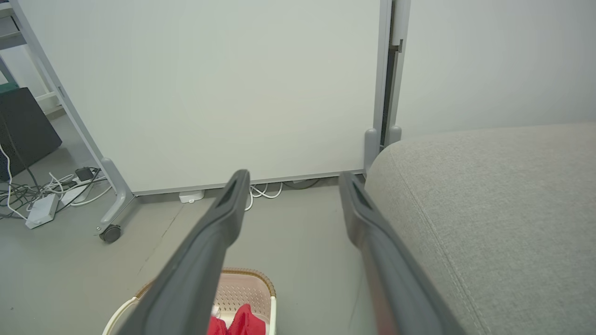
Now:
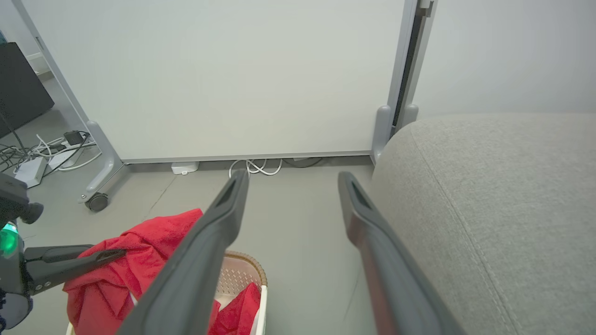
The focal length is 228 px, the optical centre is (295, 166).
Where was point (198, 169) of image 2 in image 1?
[204, 197]
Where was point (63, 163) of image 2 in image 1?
[75, 198]
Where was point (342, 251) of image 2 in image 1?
[343, 264]
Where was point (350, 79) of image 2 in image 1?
[338, 108]
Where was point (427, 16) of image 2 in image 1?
[399, 51]
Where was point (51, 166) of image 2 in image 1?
[63, 202]
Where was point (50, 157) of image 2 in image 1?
[62, 193]
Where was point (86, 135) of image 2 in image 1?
[96, 170]
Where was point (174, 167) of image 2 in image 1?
[181, 196]
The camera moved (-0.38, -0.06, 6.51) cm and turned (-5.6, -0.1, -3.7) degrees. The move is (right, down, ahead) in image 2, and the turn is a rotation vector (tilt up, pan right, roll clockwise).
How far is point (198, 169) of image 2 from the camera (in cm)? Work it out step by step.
Same point in image 1: (204, 197)
Lens distortion: small
Corrected for the turn = (204, 197) rotated by (5.6, 0.1, 3.7) degrees = (204, 169)
Disparity in x = 204 - 198 = 6 px, too small to triangulate
Depth ≈ 88.8 cm
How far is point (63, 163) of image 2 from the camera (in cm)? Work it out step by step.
Same point in image 1: (75, 198)
Lens distortion: too large to triangulate
Depth ≈ 98.7 cm
